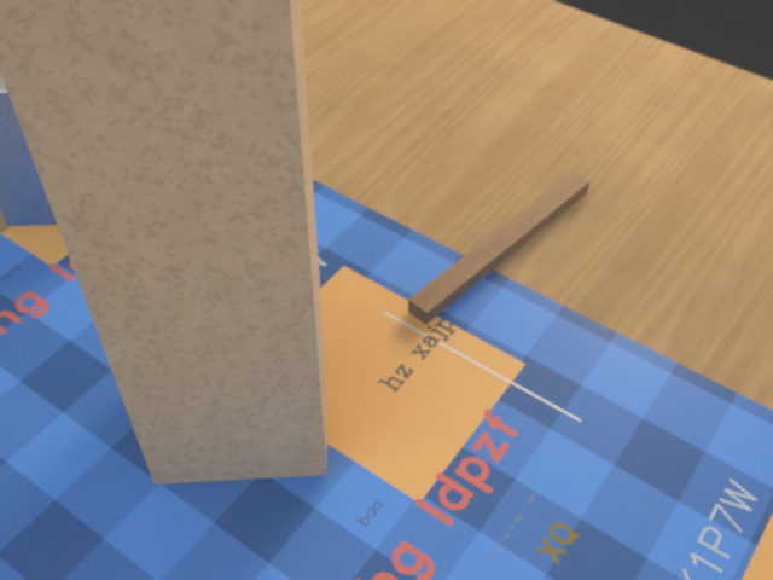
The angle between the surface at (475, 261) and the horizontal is 0°.
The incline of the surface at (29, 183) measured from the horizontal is 90°.
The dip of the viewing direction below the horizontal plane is 48°.
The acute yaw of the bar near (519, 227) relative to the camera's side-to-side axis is 46°.
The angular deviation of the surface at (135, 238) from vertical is 0°.
